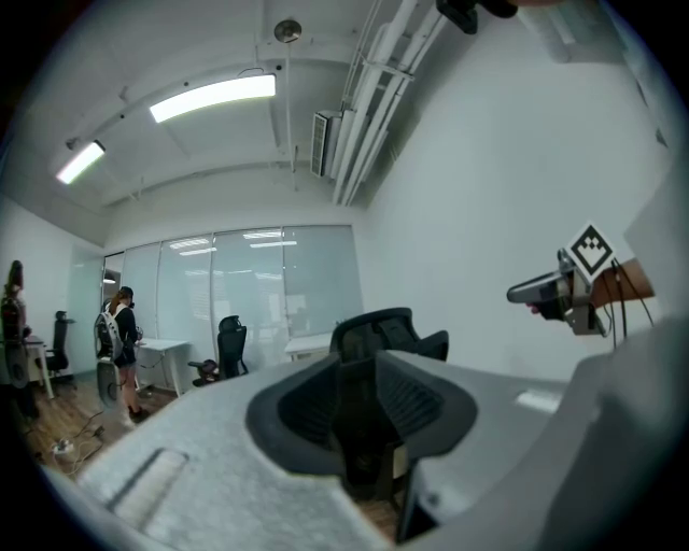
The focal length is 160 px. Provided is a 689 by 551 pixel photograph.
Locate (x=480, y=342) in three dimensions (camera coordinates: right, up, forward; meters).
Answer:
(0.853, -0.451, 0.857)

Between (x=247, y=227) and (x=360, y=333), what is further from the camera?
(x=247, y=227)

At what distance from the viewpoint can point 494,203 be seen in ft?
2.337

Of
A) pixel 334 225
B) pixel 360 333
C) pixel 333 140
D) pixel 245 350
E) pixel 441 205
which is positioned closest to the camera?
pixel 360 333

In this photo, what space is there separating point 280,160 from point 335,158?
1.047m

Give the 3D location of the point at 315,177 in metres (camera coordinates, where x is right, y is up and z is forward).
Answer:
(-0.611, 1.700, 2.547)

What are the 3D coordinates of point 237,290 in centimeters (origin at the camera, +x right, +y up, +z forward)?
(-157.3, -21.6, 197.7)

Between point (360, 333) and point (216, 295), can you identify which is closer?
point (360, 333)

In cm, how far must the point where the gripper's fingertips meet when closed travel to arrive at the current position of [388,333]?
35.0

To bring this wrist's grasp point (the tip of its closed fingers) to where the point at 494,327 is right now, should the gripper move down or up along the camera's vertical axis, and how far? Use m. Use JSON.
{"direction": "down", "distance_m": 0.270}

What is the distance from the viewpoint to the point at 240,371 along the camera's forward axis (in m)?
1.454

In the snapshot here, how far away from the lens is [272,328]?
2.004 metres

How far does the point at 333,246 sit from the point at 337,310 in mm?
940

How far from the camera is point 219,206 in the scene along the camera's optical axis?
2086 mm

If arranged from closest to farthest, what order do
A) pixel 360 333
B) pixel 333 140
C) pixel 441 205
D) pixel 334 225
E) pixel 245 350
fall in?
pixel 360 333 < pixel 441 205 < pixel 333 140 < pixel 245 350 < pixel 334 225

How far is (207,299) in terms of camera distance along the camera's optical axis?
1841 millimetres

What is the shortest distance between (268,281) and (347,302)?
1.147 m

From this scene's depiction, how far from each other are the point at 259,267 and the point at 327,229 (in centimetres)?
114.4

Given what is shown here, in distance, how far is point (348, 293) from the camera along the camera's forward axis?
2332mm

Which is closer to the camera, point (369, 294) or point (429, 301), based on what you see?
point (429, 301)

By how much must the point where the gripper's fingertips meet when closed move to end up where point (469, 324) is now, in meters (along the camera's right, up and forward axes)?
(0.814, -0.294, 0.843)

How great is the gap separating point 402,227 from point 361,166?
92.4 centimetres

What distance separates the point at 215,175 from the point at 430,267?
3.633 m

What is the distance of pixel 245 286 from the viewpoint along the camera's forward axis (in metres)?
2.015

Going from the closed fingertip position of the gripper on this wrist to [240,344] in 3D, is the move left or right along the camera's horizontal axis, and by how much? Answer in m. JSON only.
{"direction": "left", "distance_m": 1.279}

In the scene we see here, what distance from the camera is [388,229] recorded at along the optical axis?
1999 mm

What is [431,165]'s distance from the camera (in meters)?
1.143
